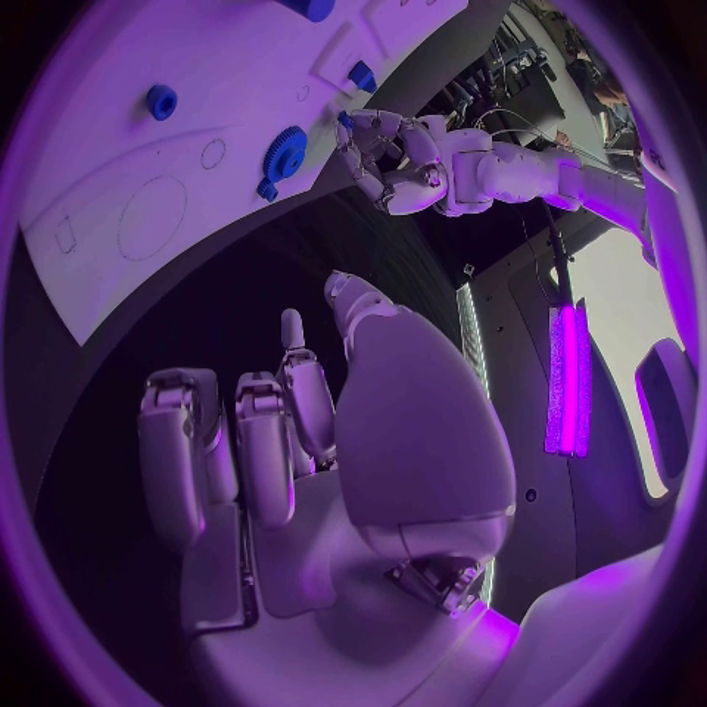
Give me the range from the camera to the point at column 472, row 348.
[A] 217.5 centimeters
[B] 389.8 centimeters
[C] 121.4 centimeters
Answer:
[A] 217.5 centimeters
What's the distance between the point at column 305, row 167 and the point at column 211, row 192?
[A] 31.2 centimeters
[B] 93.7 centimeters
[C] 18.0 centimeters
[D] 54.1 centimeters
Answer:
[C] 18.0 centimeters
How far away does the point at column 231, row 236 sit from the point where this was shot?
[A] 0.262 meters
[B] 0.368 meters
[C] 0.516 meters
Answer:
[A] 0.262 meters
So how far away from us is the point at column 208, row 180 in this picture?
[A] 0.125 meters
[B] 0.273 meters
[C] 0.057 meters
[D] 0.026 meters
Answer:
[A] 0.125 meters
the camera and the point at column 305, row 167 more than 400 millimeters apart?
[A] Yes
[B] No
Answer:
[B] No
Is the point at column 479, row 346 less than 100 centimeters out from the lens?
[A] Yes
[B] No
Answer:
[B] No
